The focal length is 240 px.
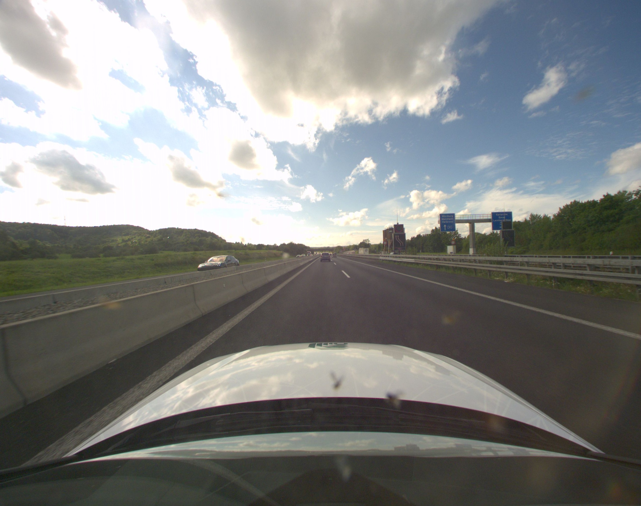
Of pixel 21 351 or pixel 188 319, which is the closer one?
pixel 21 351

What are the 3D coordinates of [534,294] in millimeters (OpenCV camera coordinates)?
(7121, 1430, 8146)

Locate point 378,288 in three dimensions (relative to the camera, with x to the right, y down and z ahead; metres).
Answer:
(2.26, 1.56, 10.20)

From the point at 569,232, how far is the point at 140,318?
239ft

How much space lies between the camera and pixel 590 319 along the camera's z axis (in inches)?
201

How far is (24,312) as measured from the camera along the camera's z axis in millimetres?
4194

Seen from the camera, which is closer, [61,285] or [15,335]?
[15,335]

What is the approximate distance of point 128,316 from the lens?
398cm

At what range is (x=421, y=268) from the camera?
21.2 meters

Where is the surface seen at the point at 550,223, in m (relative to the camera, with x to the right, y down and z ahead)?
(56.97, -6.89, 60.66)

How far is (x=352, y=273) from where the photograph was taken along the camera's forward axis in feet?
58.6

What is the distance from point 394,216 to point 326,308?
3023 centimetres

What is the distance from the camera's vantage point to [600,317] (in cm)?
527

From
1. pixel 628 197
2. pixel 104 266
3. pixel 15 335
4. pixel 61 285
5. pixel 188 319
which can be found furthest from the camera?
pixel 628 197

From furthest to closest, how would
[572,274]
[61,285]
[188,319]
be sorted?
[61,285] > [572,274] > [188,319]

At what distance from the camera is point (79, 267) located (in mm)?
25462

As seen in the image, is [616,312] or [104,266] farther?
[104,266]

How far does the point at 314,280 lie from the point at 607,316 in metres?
10.8

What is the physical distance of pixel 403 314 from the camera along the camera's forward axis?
580cm

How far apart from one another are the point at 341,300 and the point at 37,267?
3191 cm

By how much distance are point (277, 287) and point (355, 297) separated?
4.08 m

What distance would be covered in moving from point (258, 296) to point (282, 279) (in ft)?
18.2

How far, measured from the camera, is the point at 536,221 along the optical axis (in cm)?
6691
